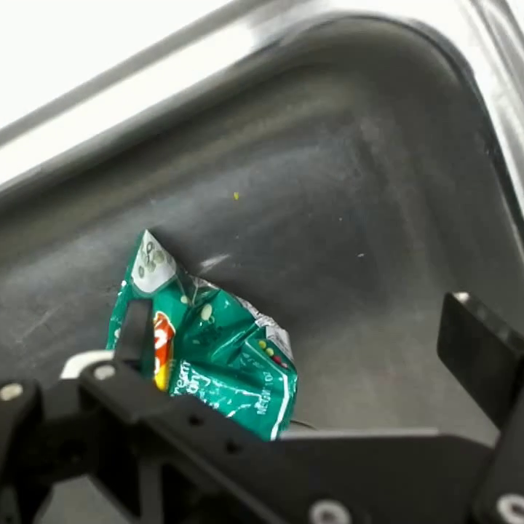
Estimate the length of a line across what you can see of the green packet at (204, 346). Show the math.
Real span ≈ 13.7 cm
Edges: (120, 286), (292, 408)
Span in pixels = √((292 - 120)² + (408 - 286)²) = 211 px
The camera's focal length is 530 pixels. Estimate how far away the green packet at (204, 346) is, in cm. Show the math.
Depth = focal length × real span / span in pixels = 530 × 13.7 / 211 = 34.4 cm
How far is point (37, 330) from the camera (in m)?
0.387
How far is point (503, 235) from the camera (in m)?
0.230
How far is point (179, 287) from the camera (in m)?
0.343
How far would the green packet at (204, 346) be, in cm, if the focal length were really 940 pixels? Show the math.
Depth = focal length × real span / span in pixels = 940 × 13.7 / 211 = 61.0 cm
